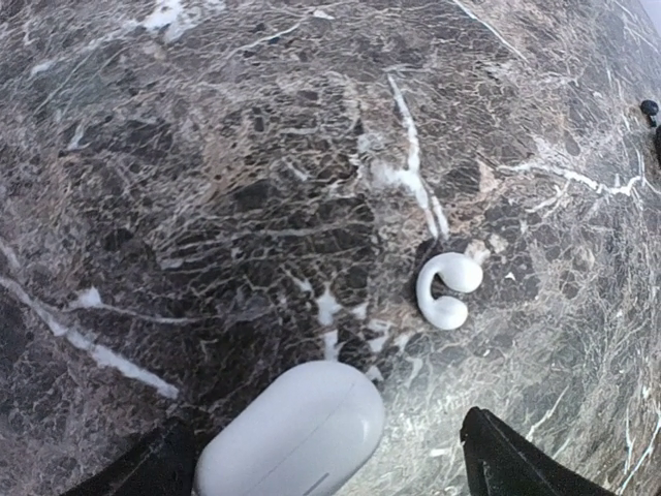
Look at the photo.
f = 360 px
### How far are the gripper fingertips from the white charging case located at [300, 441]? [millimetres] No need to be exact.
10

